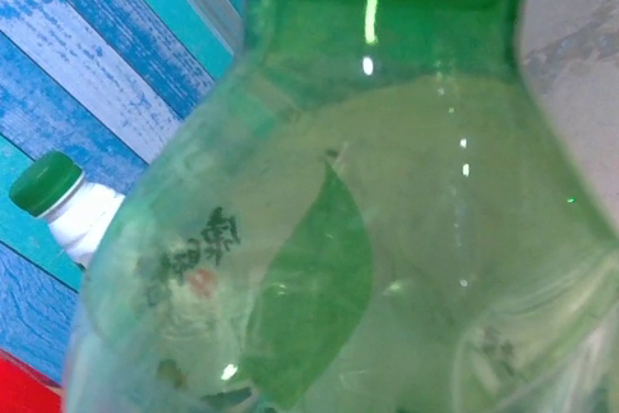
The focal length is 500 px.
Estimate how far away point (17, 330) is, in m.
0.516
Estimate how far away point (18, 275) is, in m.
0.524
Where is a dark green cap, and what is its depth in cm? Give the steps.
Position in the image: (54, 173)
Opposite edges: (21, 207), (70, 158)
Span in the image = √((70 − 21)² + (207 − 158)²) = 69 px
Physical span ≈ 4.0 cm
Depth = focal length × physical span / span in the image = 500 × 4.0 / 69 = 29.0 cm
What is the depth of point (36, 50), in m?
0.571
